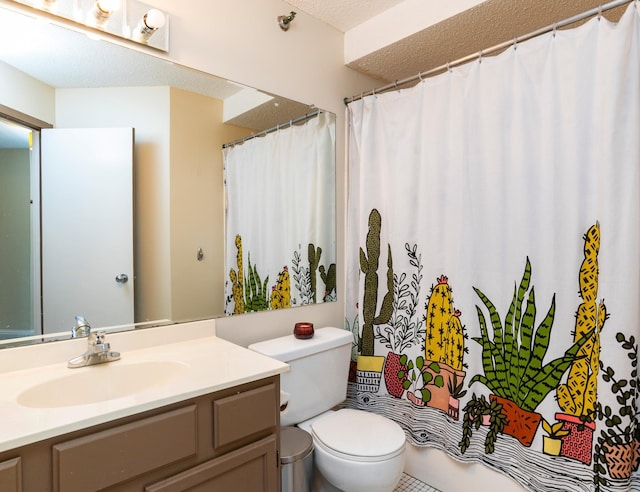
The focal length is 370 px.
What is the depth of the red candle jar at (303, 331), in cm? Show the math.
Edges: (293, 330), (314, 330)
Physical span ≈ 10.3 cm
Span in pixels = 314 - 293 = 21 px
Depth = focal length * physical span / span in pixels = 370 * 10.3 / 21 = 181.5 cm
